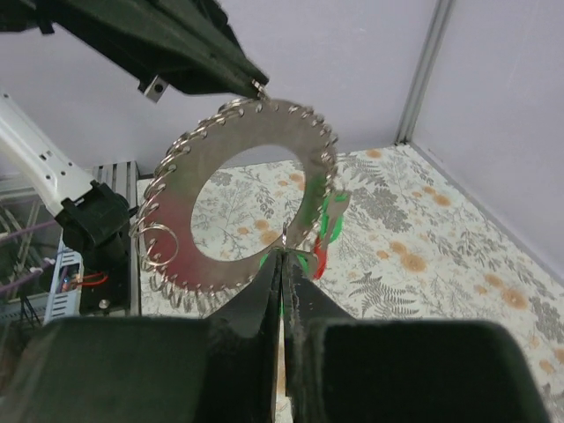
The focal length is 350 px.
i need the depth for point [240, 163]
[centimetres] 83.6 centimetres.
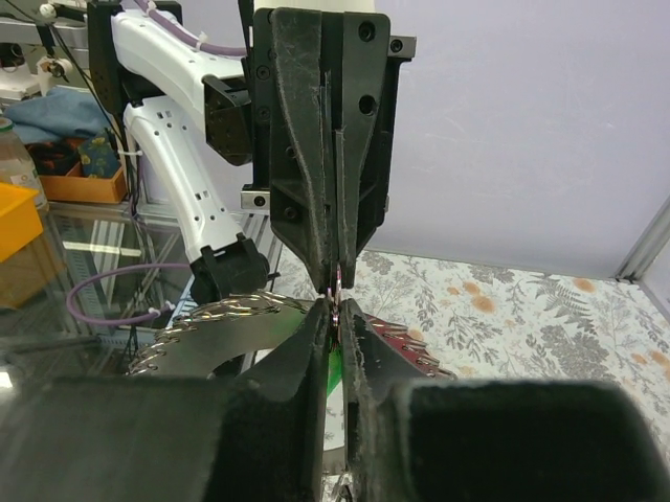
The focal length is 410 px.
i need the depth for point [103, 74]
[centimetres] 44.6 centimetres.
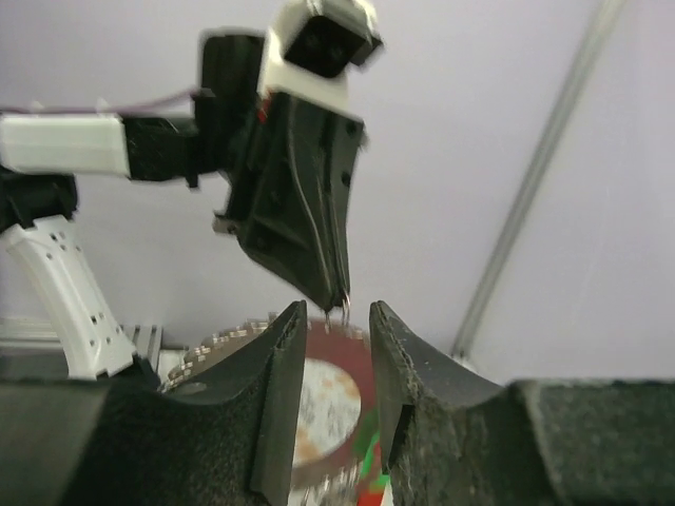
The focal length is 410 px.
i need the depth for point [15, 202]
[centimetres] 43.0 centimetres.
